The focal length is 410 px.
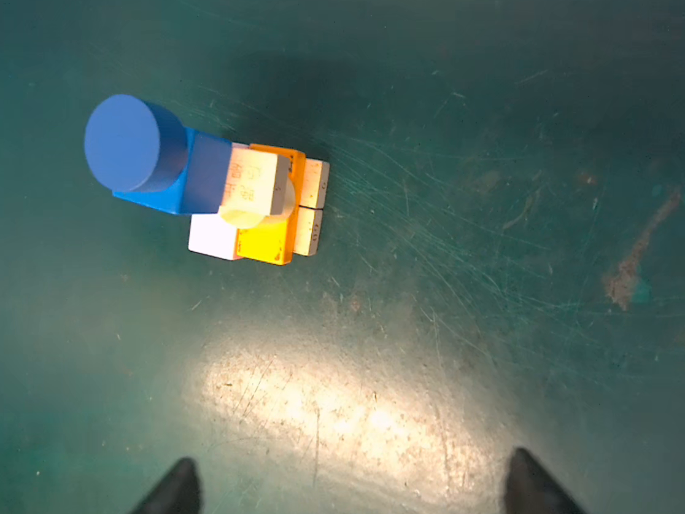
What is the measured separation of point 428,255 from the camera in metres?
0.226

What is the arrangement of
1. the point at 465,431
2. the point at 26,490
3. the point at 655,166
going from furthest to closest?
1. the point at 26,490
2. the point at 465,431
3. the point at 655,166

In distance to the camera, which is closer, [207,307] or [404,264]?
[404,264]

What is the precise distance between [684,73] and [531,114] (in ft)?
0.213

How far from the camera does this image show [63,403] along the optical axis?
0.312 m

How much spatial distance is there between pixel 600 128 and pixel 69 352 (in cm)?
36.3

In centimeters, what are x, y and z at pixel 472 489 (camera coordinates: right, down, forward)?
(7.2, 11.9, 23.3)

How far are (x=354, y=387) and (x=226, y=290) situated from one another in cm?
9.8

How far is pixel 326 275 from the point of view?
0.243 m

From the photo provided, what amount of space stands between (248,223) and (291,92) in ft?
0.302

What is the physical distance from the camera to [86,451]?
31.0 centimetres

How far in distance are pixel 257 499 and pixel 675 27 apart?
1.085 feet

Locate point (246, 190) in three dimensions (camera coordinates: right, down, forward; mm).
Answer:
(-40, -27, 172)

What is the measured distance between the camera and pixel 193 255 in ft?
0.878

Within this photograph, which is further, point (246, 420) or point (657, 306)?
point (246, 420)

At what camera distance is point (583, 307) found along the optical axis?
0.207m

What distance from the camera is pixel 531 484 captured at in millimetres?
84

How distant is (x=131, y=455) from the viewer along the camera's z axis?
29.9 centimetres

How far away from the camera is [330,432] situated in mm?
253

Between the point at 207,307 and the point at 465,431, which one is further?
the point at 207,307

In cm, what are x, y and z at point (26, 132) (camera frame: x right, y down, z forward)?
(-22.8, -8.5, 29.6)

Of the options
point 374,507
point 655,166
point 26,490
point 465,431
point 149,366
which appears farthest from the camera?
point 26,490

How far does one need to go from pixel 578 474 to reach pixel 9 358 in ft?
1.297
